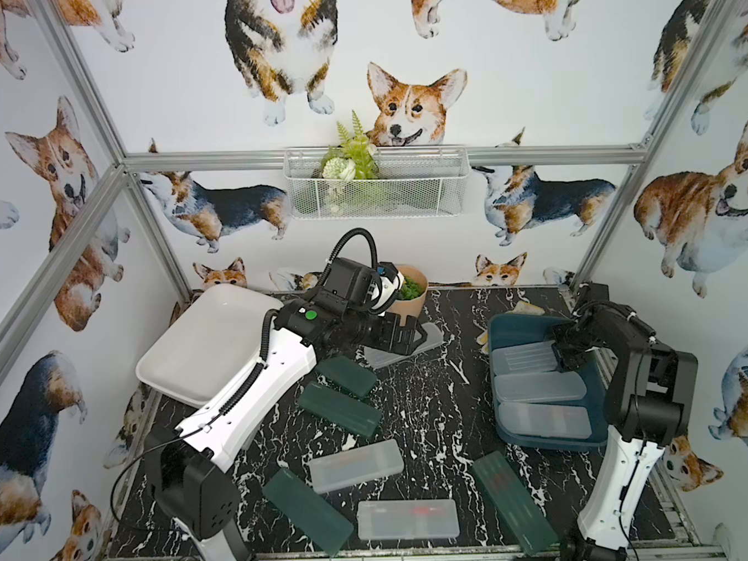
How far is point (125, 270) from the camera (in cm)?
95.4
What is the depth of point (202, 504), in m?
0.435
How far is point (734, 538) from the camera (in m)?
0.769
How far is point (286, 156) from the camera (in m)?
0.911
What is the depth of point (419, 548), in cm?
79.8
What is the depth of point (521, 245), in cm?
117.6
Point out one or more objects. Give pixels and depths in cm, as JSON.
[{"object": "clear case with pens", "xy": [333, 470], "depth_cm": 88.7}, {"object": "clear case with red pen", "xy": [409, 518], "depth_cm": 82.4}, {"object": "white storage tray", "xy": [183, 359], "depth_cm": 109.0}, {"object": "green fern plant", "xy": [352, 158], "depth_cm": 83.9}]
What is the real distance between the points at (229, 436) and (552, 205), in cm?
99.6
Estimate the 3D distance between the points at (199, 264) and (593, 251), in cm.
112.3
